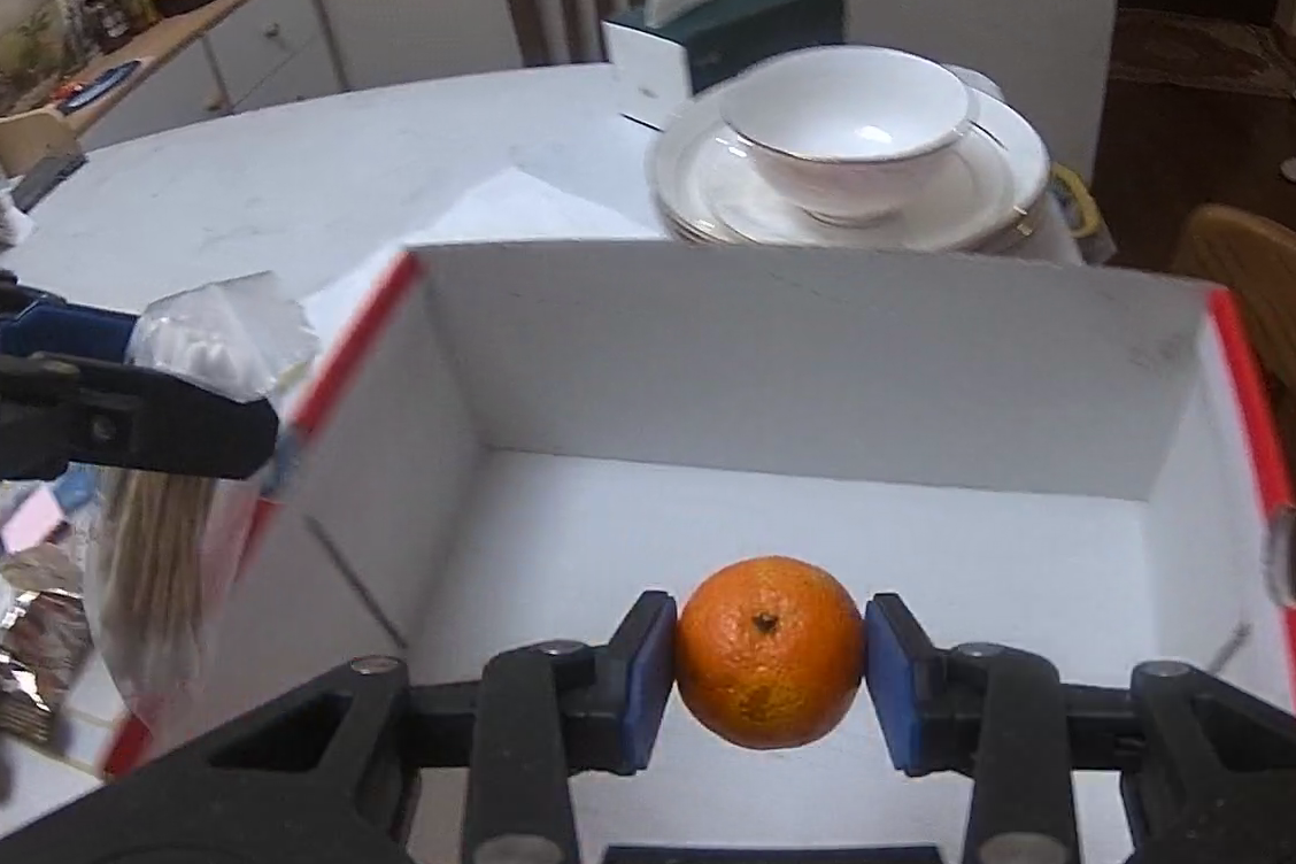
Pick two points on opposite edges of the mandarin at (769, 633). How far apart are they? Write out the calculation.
Real size: about 3.2 cm
Edges: (769, 555), (769, 750)
Size in pixels = 750 - 555 = 195 px
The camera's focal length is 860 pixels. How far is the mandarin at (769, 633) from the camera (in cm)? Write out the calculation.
Depth = focal length * real size / size in pixels = 860 * 3.2 / 195 = 14.1 cm
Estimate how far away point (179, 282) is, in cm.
48.6
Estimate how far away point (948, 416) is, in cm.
30.1
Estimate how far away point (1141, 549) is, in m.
0.300
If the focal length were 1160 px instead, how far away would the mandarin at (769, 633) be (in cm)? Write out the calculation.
Depth = focal length * real size / size in pixels = 1160 * 3.2 / 195 = 19.0 cm
